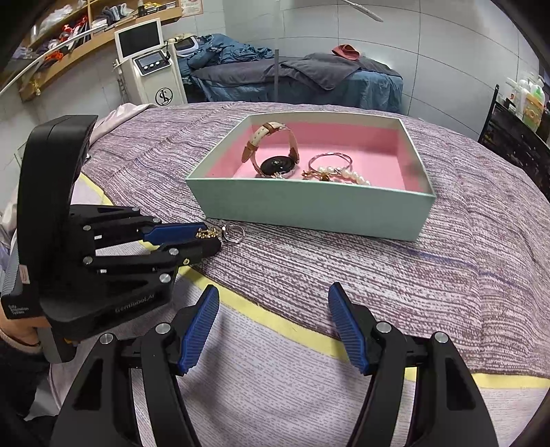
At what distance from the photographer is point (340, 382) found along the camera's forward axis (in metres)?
0.092

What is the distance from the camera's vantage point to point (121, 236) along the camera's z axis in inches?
5.37

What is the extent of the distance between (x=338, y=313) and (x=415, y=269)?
0.079m

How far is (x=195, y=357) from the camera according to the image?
7.1 centimetres

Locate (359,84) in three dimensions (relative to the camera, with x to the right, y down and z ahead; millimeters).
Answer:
(323, -564, 615)

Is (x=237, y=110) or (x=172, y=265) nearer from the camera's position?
(x=172, y=265)

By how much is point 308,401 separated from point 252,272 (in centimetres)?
9.8

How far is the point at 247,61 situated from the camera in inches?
49.26

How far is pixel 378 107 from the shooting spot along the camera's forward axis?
72.1 centimetres

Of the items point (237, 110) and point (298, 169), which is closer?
point (298, 169)

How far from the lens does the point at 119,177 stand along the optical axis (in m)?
0.273

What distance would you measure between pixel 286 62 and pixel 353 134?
2.456 ft

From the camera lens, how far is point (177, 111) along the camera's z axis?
480 millimetres

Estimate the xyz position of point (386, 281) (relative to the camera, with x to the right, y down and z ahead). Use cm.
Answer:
(7.8, 3.5, 12.9)

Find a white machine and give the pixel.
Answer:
(151,65)

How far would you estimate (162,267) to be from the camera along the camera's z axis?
12.0cm

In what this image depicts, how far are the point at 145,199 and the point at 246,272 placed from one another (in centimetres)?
18.4

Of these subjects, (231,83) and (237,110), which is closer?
(237,110)
